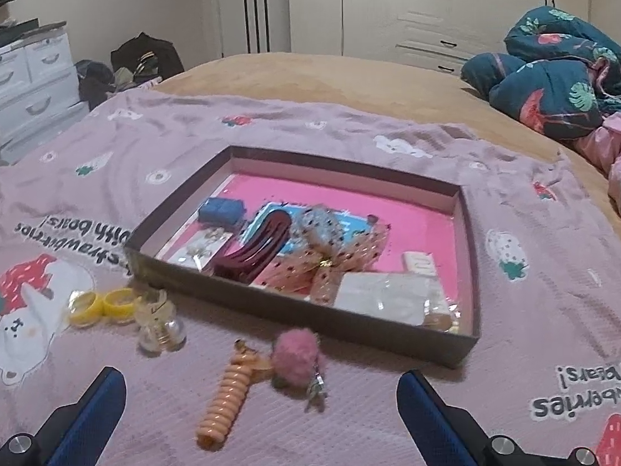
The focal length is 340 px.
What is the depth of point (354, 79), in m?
0.936
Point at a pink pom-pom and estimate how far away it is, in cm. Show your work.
Location: (296, 349)
Edge pixels: (291, 330), (300, 388)
Apparent span = √((300 - 291)² + (388 - 330)²) = 59 px
Actual span ≈ 3.9 cm
Depth = focal length × actual span / apparent span = 340 × 3.9 / 59 = 22.5 cm
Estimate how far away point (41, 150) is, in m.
0.562
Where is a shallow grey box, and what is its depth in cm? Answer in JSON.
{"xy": [444, 349], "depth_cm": 21.6}
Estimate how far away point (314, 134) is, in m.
0.517
